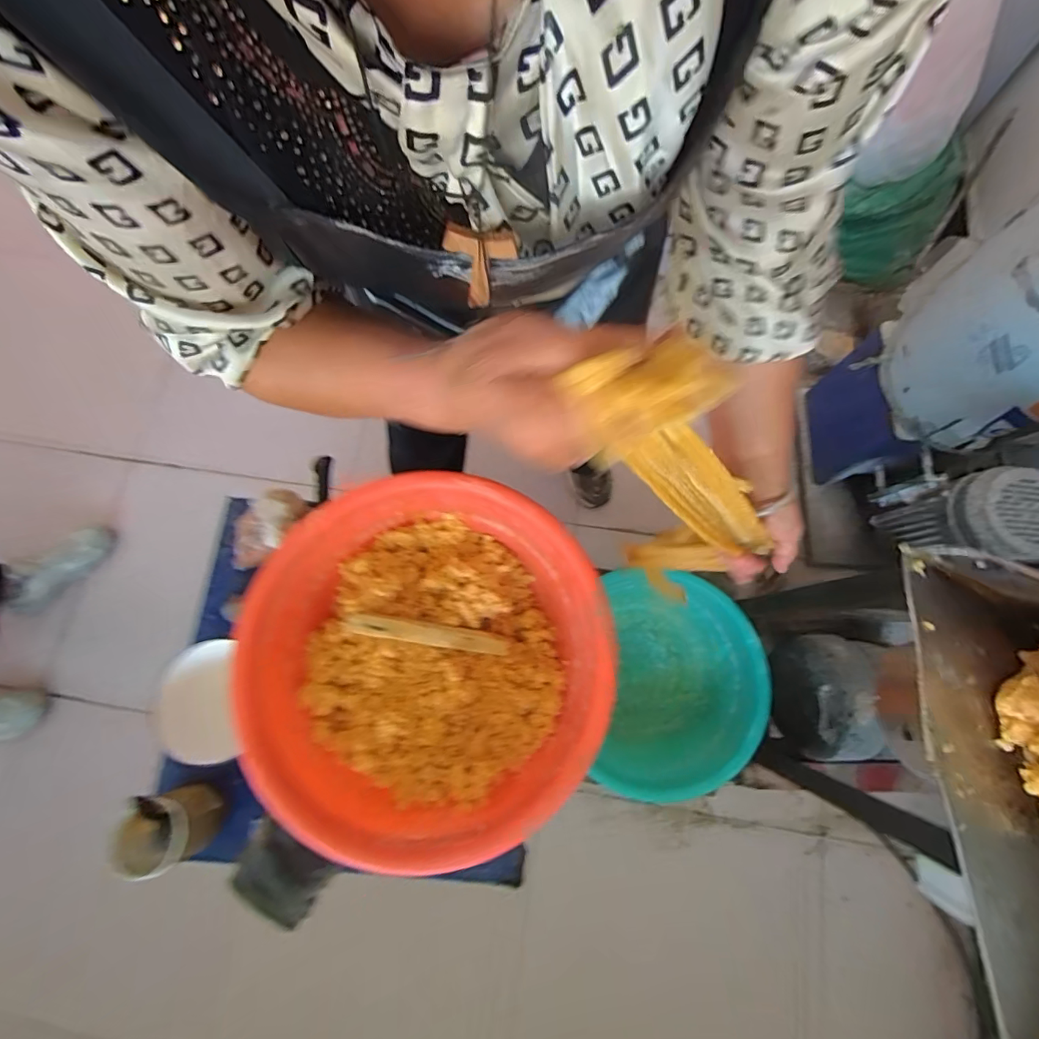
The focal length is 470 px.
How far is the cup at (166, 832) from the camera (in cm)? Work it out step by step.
Edge pixels: (113, 833), (218, 833)
Actual size: about 12.9 cm
Apparent size = 218 - 113 = 105 px
Depth = focal length * actual size / apparent size = 470 * 12.9 / 105 = 57.7 cm
